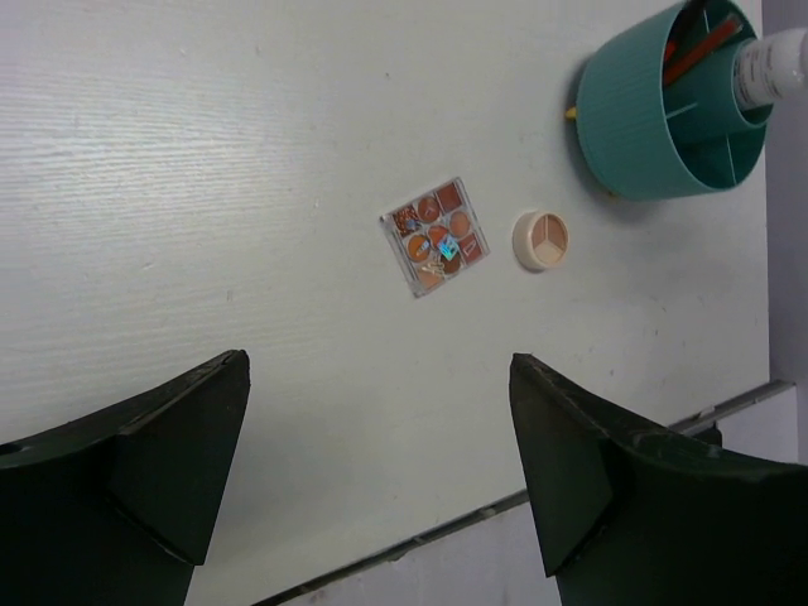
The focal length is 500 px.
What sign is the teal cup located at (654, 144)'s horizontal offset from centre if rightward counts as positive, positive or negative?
Positive
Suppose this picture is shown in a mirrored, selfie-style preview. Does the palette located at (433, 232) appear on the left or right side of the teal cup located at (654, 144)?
Right
